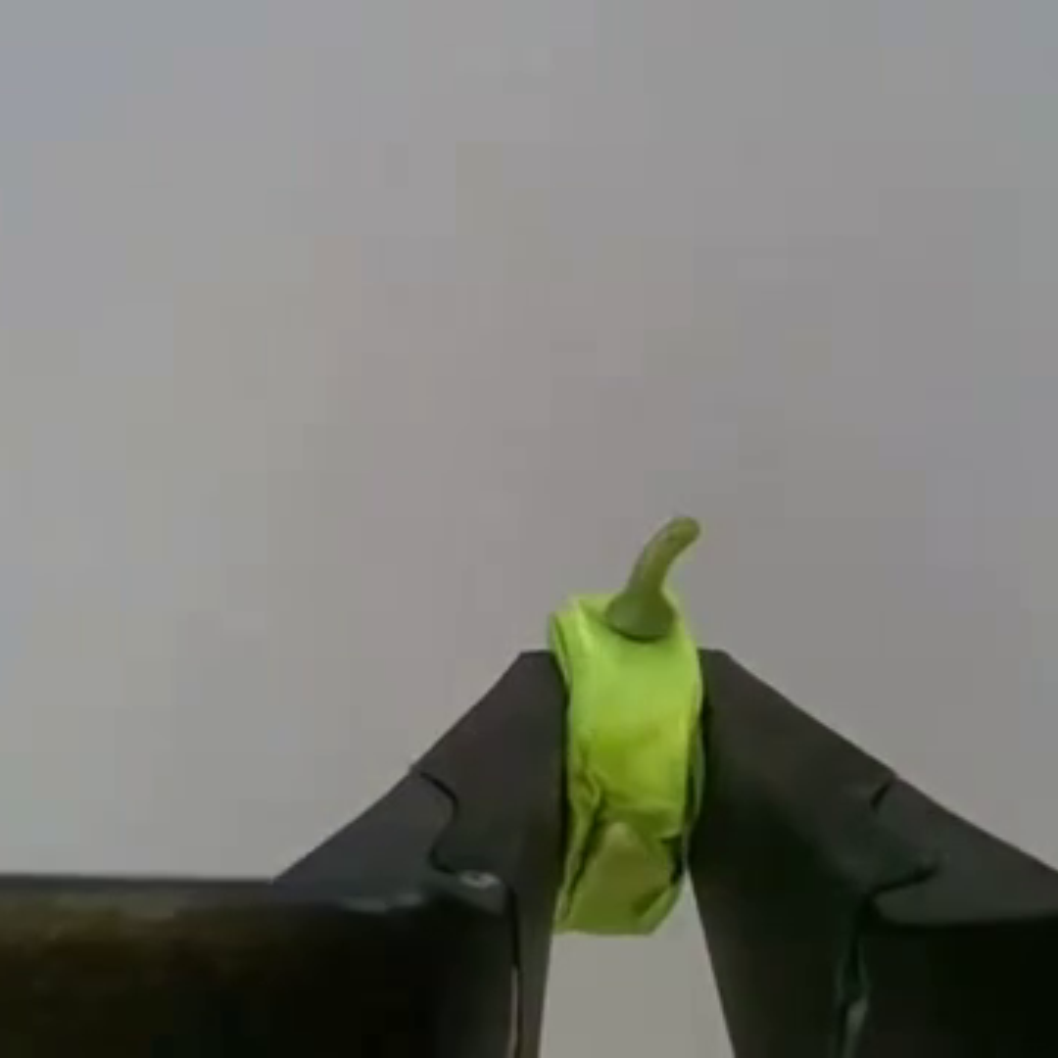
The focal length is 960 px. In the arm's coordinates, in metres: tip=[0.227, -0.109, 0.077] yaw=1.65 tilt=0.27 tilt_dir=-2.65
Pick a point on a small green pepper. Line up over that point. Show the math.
Small green pepper: at (627, 747)
Spot straight below the gripper: (599, 703)
Offset right in the picture ~ 0.003 m
Offset up in the picture ~ 0.002 m
Picture right, in the arm's axes = (cos(yaw), sin(yaw)) = (cos(1.65), sin(1.65)) = (-0.079, 0.997)
Picture up, in the arm's axes = (-sin(yaw), cos(yaw)) = (-0.997, -0.079)
Move = offset right * picture right + offset up * picture up = 0.003 * (-0.079, 0.997) + 0.002 * (-0.997, -0.079) = (-0.002, 0.003) m
New position = tip + move = (0.227, -0.109) + (-0.002, 0.003) = (0.225, -0.106) m
Length of the move = sqrt((-0.002)**2 + 0.003**2) = 0.004 m
Lined up already (within 0.02 m)? 0.004 < 0.02, so yes
